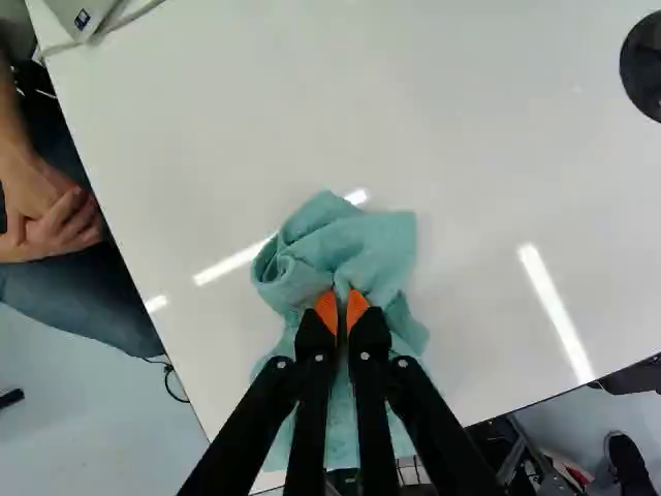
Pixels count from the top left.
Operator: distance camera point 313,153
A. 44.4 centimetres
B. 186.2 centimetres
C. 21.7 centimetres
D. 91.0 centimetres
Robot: C
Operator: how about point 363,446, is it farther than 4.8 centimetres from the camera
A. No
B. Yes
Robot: B
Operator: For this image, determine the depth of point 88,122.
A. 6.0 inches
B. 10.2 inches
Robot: B
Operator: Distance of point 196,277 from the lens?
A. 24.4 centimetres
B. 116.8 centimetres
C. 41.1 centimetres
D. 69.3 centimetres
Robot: A
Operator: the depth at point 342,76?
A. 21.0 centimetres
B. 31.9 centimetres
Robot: A
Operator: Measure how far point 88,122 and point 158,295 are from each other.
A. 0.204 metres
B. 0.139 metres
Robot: A
